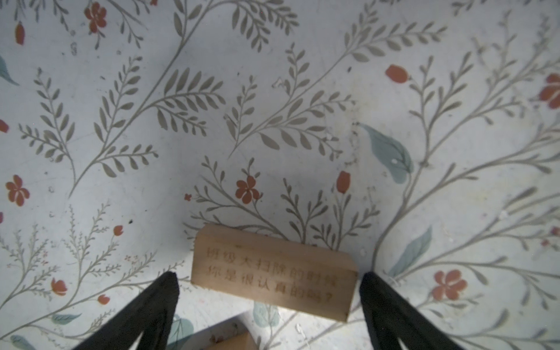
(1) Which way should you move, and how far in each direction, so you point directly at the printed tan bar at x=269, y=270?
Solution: Aiming the tool tip at the printed tan bar at x=269, y=270 without moving forward requires 1 millimetre to the right and 8 millimetres up.
